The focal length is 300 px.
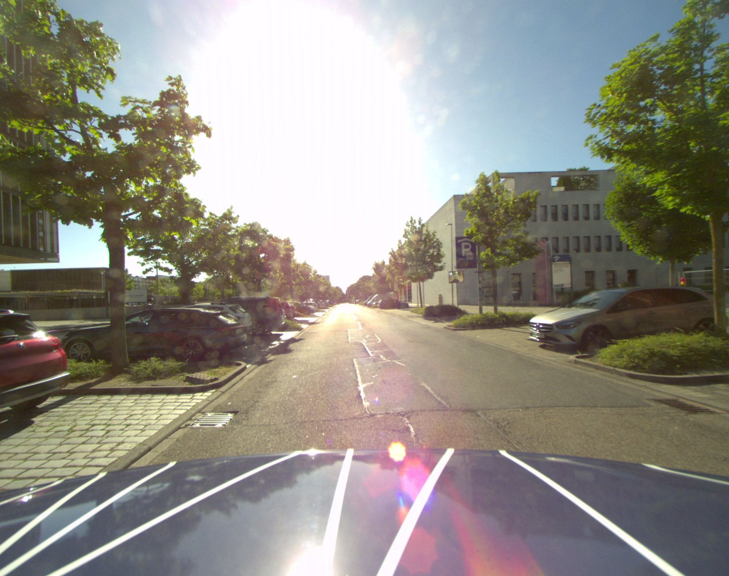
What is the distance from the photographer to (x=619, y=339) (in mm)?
7626

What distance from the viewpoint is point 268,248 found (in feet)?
47.0

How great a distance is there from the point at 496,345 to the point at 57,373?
34.4ft

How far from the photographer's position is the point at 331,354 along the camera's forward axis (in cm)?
898

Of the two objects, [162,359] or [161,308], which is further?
[161,308]

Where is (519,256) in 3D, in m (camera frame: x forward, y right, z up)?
(13.31, 6.67, 1.34)

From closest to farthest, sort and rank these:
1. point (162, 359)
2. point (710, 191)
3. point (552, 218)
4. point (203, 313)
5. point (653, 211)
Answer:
1. point (710, 191)
2. point (162, 359)
3. point (203, 313)
4. point (653, 211)
5. point (552, 218)

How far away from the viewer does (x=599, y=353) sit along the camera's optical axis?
24.7ft

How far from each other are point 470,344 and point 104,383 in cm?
986

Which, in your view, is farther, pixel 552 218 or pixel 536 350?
pixel 552 218

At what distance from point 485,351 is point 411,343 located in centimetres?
250

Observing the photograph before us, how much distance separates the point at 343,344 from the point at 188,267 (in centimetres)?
2005

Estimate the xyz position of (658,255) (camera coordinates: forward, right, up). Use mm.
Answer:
(11460, 10666, 1159)

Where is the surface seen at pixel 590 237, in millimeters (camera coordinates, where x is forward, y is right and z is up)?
(43749, 31542, 6985)

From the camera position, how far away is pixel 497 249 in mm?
14408

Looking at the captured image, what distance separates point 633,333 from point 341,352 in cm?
760

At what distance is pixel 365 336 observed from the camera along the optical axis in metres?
12.8

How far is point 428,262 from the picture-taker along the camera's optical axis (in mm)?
26147

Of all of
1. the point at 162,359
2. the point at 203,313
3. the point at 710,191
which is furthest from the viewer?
the point at 203,313

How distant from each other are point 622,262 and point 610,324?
47225 millimetres

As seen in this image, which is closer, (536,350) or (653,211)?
(536,350)

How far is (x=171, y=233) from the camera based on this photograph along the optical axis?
6520mm

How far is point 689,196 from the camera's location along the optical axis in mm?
5934
